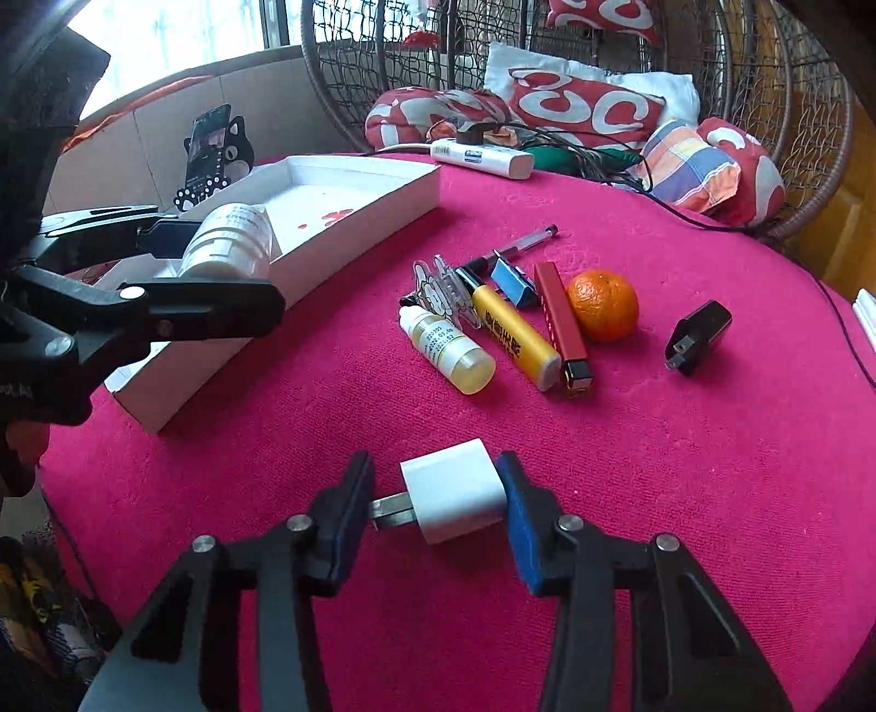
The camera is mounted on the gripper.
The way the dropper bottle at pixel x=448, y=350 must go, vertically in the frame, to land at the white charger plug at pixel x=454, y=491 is down.
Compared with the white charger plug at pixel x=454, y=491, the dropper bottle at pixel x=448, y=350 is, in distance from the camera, farther.
